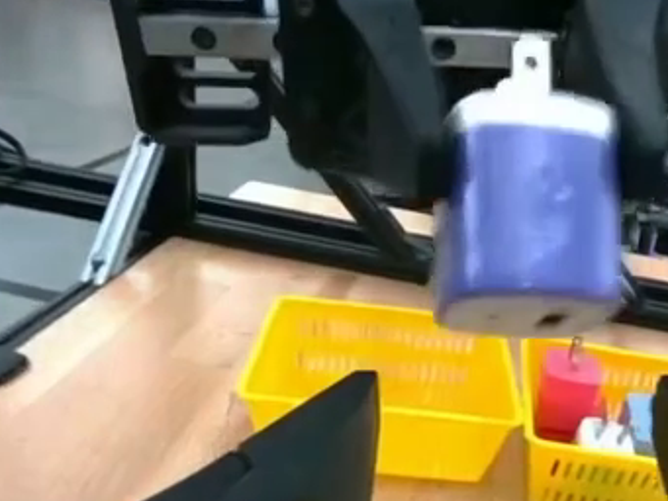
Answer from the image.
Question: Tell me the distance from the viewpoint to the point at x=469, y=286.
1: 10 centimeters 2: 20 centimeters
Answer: 1

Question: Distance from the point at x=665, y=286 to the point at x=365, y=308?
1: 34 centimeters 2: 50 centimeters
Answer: 1

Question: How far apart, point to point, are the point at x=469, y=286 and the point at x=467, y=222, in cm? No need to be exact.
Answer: 1 centimeter

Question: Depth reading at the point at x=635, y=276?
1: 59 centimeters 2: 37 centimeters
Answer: 1

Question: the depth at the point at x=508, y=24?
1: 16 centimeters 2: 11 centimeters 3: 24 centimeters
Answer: 1

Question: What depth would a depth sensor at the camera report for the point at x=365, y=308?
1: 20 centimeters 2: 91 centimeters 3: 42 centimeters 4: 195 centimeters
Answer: 3

